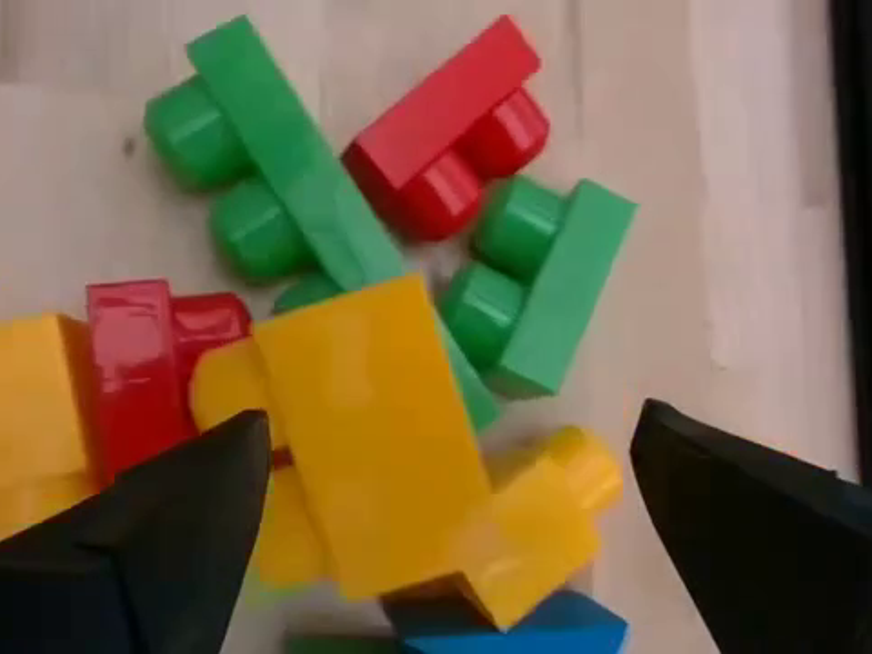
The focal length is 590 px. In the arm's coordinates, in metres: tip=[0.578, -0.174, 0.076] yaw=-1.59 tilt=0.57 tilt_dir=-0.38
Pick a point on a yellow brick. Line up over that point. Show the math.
Yellow brick: pixel (367, 411)
Spot straight below the gripper: (425, 429)
Gap right in the image ≈ -0.012 m
Gap up in the image ≈ 0.004 m
Image right, in the arm's axes = (cos(yaw), sin(yaw)) = (cos(-1.59), sin(-1.59)) = (-0.019, -1.000)
Image up, in the arm's axes = (-sin(yaw), cos(yaw)) = (1.000, -0.019)
Move = gap right × image right + gap up × image up = -0.012 × (-0.019, -1.000) + 0.004 × (1.000, -0.019) = (0.004, 0.012) m
Goal = tip + move = (0.578, -0.174) + (0.004, 0.012) = (0.582, -0.162) m
Distance to move = √(0.004² + 0.012²) = 0.013 m
Lined up already (within 0.02 m)? 0.013 < 0.02, so yes
